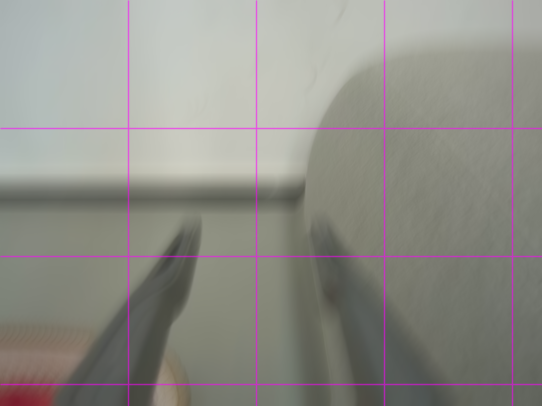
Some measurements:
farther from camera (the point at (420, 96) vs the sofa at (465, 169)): The point at (420, 96)
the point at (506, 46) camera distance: 199 mm
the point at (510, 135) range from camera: 122 mm
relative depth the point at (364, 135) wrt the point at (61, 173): -309 mm
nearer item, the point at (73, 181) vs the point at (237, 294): The point at (237, 294)
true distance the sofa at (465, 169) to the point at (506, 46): 150 mm
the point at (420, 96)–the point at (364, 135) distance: 38 mm
